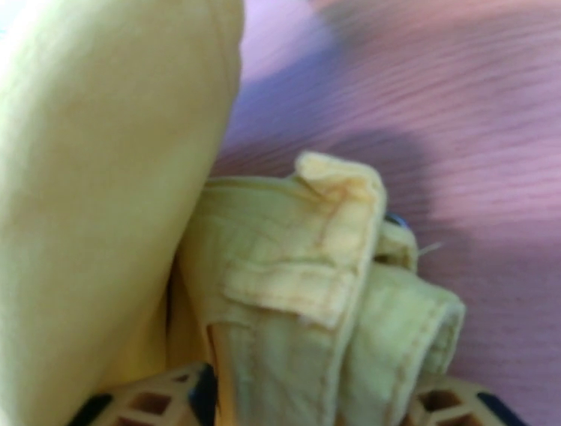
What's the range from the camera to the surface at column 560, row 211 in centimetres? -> about 6.3 centimetres
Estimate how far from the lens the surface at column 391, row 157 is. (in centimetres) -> about 11.6 centimetres
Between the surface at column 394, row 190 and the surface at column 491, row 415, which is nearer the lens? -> the surface at column 491, row 415
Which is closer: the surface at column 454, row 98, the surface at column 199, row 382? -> the surface at column 199, row 382
